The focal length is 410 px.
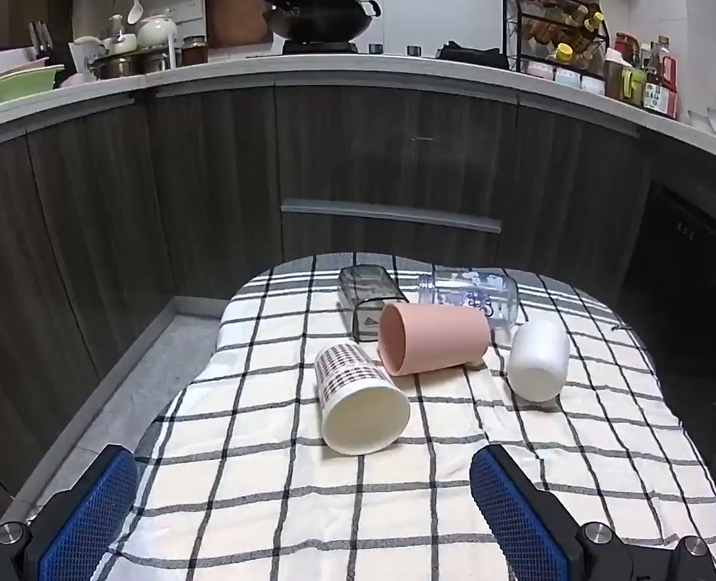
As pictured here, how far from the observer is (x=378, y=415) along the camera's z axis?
12.19 inches

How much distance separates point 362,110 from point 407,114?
0.353 feet

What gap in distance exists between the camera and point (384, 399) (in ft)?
1.000

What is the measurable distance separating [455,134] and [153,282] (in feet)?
3.076

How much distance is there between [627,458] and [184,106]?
115.1cm

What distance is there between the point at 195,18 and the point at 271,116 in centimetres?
81.6

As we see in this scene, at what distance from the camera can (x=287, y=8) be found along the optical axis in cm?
88.9

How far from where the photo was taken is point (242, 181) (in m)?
1.033

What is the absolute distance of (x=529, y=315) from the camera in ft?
1.729

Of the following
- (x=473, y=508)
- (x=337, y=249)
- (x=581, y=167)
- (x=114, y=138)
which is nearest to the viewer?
(x=473, y=508)

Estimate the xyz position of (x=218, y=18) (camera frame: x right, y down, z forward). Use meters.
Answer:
(-0.485, -1.072, 1.239)

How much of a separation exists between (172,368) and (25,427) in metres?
0.505

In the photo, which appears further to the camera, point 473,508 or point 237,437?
point 237,437

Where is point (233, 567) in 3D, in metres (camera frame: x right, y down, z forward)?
(-0.080, 0.188, 0.219)

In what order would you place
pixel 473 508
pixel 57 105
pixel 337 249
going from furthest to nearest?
1. pixel 337 249
2. pixel 57 105
3. pixel 473 508

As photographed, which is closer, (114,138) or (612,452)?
(612,452)

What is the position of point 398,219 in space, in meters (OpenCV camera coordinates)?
(0.106, -0.185, 1.035)

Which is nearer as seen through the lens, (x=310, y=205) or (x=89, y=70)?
(x=310, y=205)

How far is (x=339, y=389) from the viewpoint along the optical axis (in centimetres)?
30.6

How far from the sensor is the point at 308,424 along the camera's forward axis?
345 mm

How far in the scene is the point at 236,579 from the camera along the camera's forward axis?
0.212m

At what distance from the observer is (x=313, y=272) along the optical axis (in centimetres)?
60.0

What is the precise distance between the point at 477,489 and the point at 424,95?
0.936 metres
